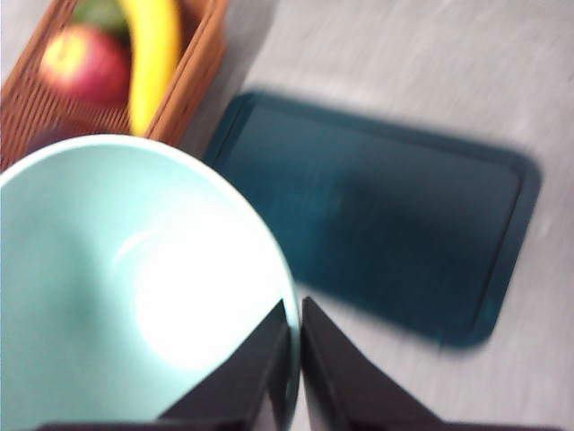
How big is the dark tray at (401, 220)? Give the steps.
Physical size ≈ 26.5 cm
Edges: (205, 158), (514, 259)
Apparent size = √((514 - 205)² + (259 - 158)²) = 325 px
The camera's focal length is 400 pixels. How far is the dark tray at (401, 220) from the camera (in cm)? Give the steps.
Depth = focal length × physical size / apparent size = 400 × 26.5 / 325 = 32.6 cm
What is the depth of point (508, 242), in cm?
28.5
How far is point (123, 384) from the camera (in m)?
0.16
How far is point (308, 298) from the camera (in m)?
0.12
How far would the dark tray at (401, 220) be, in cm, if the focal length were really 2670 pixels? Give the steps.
Depth = focal length × physical size / apparent size = 2670 × 26.5 / 325 = 217.7 cm
